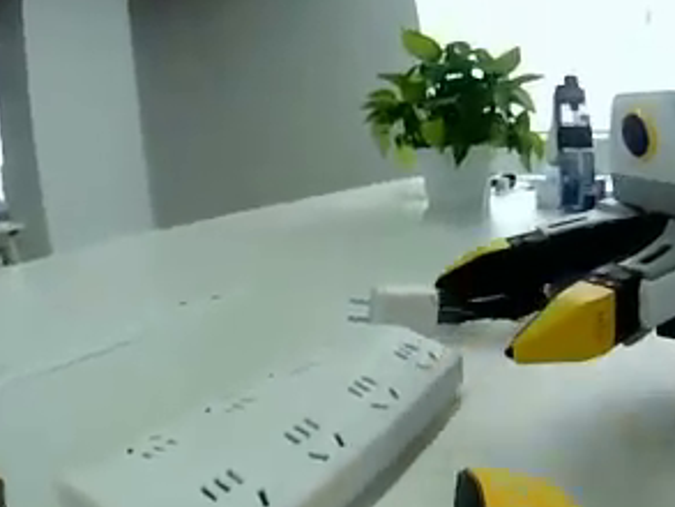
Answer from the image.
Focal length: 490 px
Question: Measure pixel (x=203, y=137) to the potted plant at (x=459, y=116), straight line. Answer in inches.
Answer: 110.8 inches

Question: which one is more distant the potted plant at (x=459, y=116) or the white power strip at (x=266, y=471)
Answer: The potted plant

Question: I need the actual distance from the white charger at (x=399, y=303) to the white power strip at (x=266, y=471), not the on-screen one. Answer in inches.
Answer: 7.7 inches

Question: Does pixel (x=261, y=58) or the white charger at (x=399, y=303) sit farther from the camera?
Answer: Pixel (x=261, y=58)

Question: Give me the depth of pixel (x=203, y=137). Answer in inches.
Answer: 131.9 inches

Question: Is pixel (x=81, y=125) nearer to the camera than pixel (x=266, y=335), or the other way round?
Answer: Pixel (x=266, y=335)

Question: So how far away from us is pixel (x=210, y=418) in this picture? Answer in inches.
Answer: 7.8 inches

